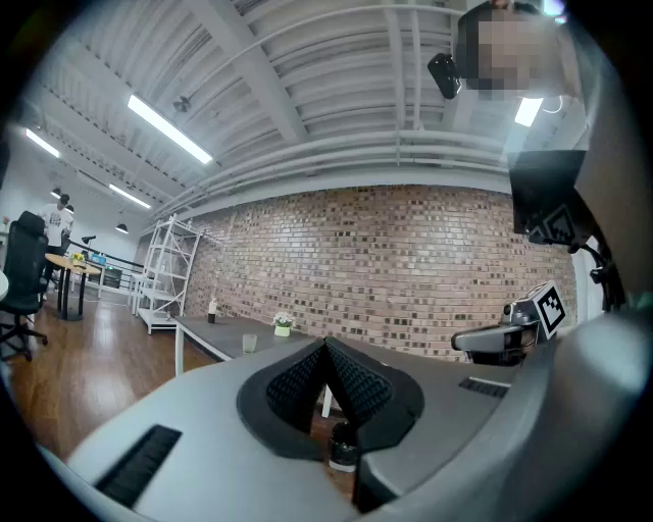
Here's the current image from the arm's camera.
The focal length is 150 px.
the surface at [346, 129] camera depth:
149.9 centimetres
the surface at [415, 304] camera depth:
117.1 centimetres
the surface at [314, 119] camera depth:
141.0 centimetres
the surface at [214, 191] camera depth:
224.2 centimetres
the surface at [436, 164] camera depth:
142.9 centimetres
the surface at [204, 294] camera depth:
200.0 centimetres
